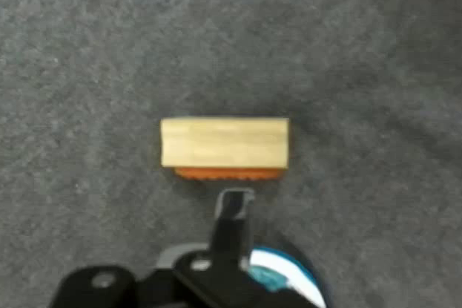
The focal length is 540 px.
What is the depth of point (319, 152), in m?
0.266
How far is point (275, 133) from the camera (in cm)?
23.1
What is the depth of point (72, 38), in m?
0.263
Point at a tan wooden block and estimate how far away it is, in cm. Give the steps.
Position in the image: (207, 142)
Edges: (162, 143), (288, 143)
Size in the image = 288 - 162 = 126 px
Actual size ≈ 5.4 cm
Distance from the camera = focal length · actual size / size in the image = 540 · 5.4 / 126 = 23.1 cm
